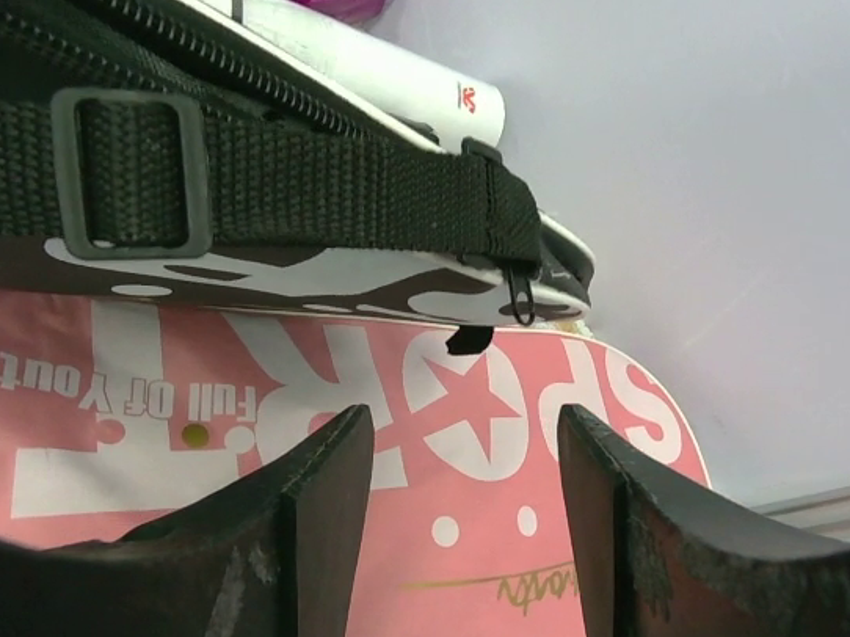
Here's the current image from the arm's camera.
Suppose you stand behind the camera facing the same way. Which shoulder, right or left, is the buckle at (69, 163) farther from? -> right
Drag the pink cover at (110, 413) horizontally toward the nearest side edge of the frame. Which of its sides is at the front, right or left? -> left
